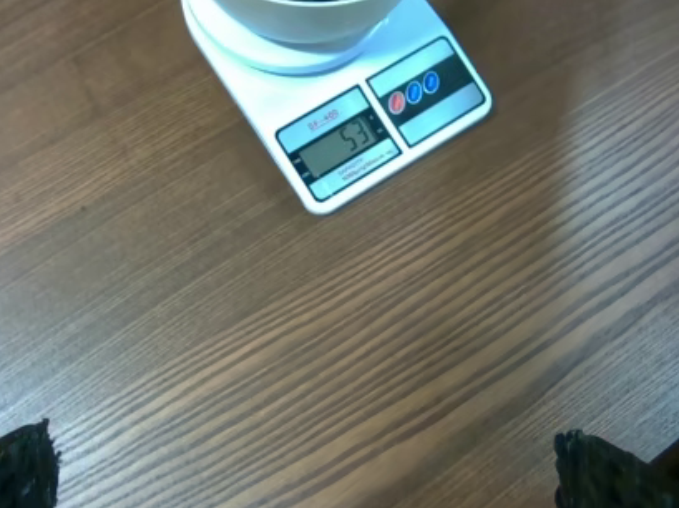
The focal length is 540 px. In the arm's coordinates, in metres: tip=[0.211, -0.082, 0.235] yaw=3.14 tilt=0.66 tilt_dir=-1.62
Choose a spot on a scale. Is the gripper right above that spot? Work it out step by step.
Scale: pixel (356, 105)
Spot straight below the gripper: (302, 401)
Error right in the picture ≈ 0.033 m
Error up in the picture ≈ 0.189 m
Picture right, in the arm's axes = (cos(yaw), sin(yaw)) = (cos(3.14), sin(3.14)) = (-1.000, 0.002)
Picture up, in the arm's axes = (-sin(yaw), cos(yaw)) = (-0.002, -1.000)
Move = error right · picture right + error up · picture up = 0.033 · (-1.000, 0.002) + 0.189 · (-0.002, -1.000) = (-0.033, -0.189) m
Target = tip + move = (0.211, -0.082) + (-0.033, -0.189) = (0.178, -0.271) m
Distance to move = √((-0.033)² + (-0.189)²) = 0.192 m
Lined up (within 0.02 m)? 0.192 ≥ 0.02, so no
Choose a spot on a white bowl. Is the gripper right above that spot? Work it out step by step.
White bowl: pixel (293, 22)
Spot straight below the gripper: (302, 401)
Error right in the picture ≈ -0.009 m
Error up in the picture ≈ 0.204 m
Picture right, in the arm's axes = (cos(yaw), sin(yaw)) = (cos(3.14), sin(3.14)) = (-1.000, 0.002)
Picture up, in the arm's axes = (-sin(yaw), cos(yaw)) = (-0.002, -1.000)
Move = error right · picture right + error up · picture up = -0.009 · (-1.000, 0.002) + 0.204 · (-0.002, -1.000) = (0.009, -0.204) m
Target = tip + move = (0.211, -0.082) + (0.009, -0.204) = (0.220, -0.286) m
Distance to move = √(0.009² + (-0.204)²) = 0.204 m
Lined up (within 0.02 m)? 0.204 ≥ 0.02, so no
